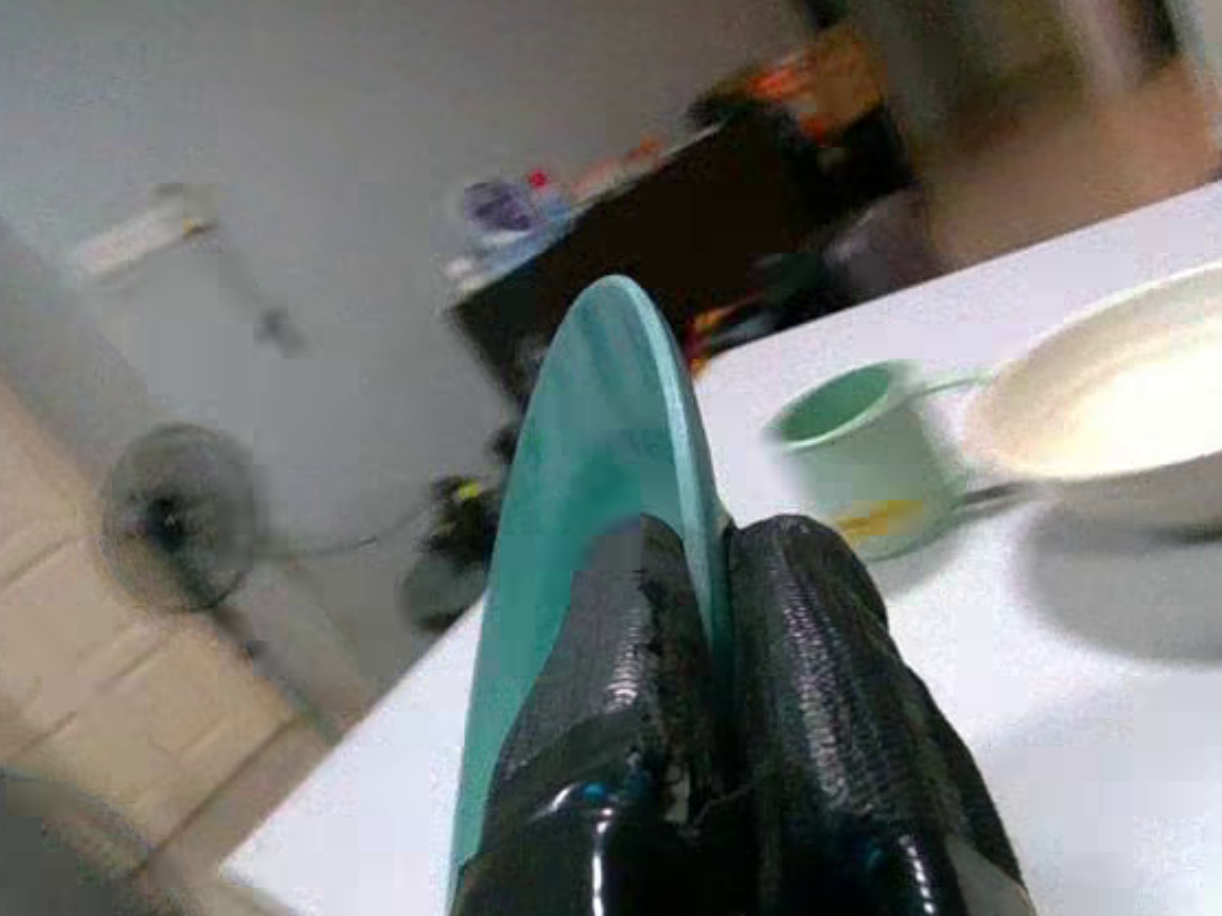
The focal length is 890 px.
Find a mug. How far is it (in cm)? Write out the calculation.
Pixel: (884, 478)
Edges: (849, 373), (946, 525)
Span in the image = √((946 - 849)² + (525 - 373)²) = 180 px
Real span ≈ 9.0 cm
Depth = focal length · real span / span in the image = 890 · 9.0 / 180 = 44.5 cm
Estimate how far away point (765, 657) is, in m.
0.070
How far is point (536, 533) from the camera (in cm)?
24.1
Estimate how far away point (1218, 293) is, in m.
0.364
